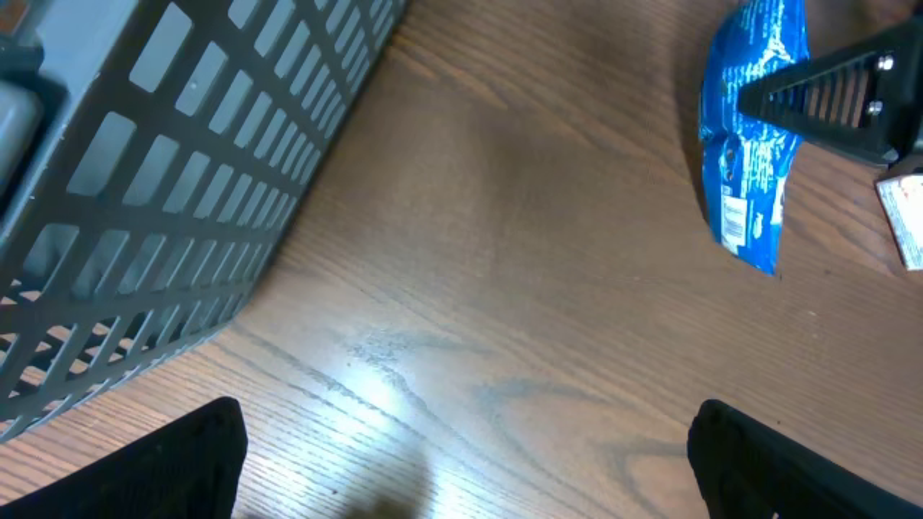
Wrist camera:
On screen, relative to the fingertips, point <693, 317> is higher.
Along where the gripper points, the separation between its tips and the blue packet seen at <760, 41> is 24 centimeters.
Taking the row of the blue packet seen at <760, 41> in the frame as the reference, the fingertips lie below it.
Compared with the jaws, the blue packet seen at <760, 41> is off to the right.
